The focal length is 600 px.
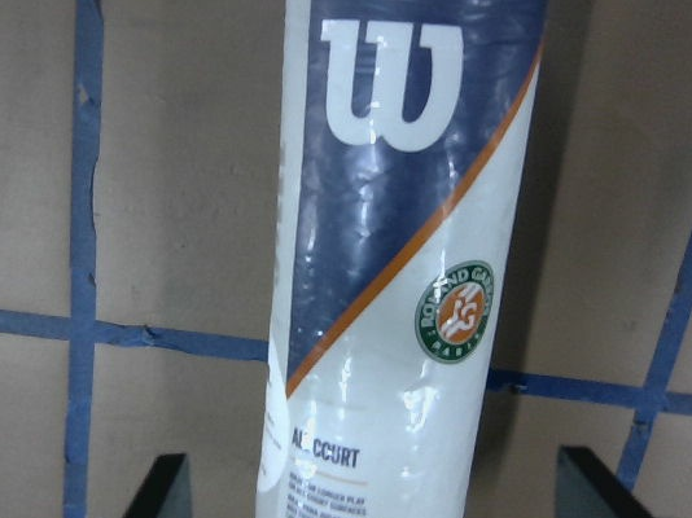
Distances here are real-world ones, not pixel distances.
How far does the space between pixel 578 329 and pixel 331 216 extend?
0.137 meters

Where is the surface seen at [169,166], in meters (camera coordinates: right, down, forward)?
(-0.066, -0.035, 0.222)

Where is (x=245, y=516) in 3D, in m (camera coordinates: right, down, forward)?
(-0.045, 0.115, 0.269)

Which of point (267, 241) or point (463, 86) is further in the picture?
point (267, 241)

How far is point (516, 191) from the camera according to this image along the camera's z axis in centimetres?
17.1

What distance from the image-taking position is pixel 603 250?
0.239 metres

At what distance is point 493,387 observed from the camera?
10.05 inches

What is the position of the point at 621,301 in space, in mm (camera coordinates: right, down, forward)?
(111, 17, 246)

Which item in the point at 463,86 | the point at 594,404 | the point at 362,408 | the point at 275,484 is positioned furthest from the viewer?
the point at 594,404

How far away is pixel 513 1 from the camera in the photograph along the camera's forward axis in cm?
14.5

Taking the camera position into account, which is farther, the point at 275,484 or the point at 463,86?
the point at 275,484

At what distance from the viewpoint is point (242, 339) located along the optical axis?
24.4cm

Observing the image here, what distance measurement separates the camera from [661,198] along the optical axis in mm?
234

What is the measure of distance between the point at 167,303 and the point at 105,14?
109 millimetres

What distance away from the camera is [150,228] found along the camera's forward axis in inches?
9.01

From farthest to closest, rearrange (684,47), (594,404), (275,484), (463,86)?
(594,404) > (684,47) > (275,484) > (463,86)

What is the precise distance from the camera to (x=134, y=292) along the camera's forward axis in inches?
9.30

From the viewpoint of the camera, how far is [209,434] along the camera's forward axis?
0.256m

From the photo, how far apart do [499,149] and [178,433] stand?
0.181 metres

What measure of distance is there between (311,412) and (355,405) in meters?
0.014

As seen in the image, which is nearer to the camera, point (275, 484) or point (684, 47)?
point (275, 484)

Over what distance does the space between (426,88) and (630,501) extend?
0.332 ft

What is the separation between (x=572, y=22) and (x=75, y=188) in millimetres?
192
